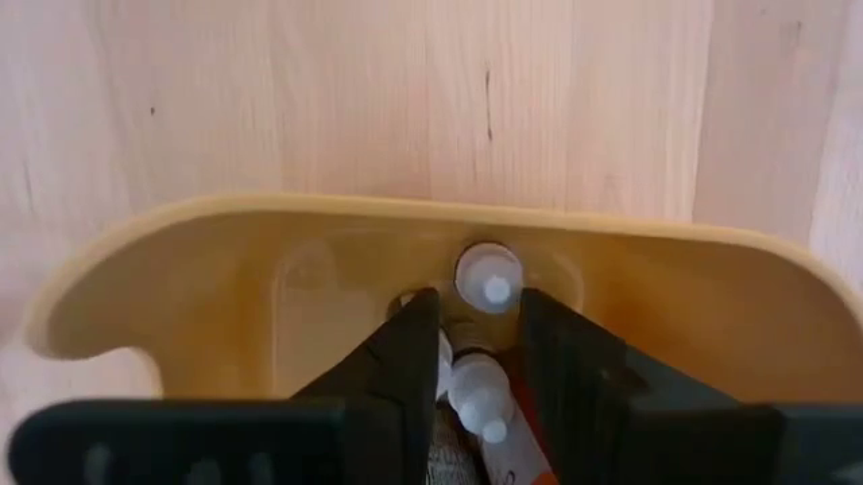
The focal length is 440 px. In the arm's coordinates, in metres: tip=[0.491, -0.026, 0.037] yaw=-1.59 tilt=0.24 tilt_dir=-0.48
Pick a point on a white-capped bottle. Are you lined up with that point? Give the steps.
White-capped bottle: pixel (475, 385)
Where the gripper would land: (453, 285)
Error right in the image ≈ 0.000 m
Error up in the image ≈ -0.018 m
Image right, in the arm's axes = (cos(yaw), sin(yaw)) = (cos(-1.59), sin(-1.59)) = (-0.019, -1.000)
Image up, in the arm's axes = (-sin(yaw), cos(yaw)) = (1.000, -0.019)
Move = error right × image right + error up × image up = 0.000 × (-0.019, -1.000) + (-0.018) × (1.000, -0.019) = (-0.018, 0.000) m
Target = tip + move = (0.491, -0.026) + (-0.018, 0.000) = (0.473, -0.026) m
Distance to move = √((-0.018)² + 0.000²) = 0.018 m
Lined up (within 0.02 m)? 0.018 < 0.02, so yes
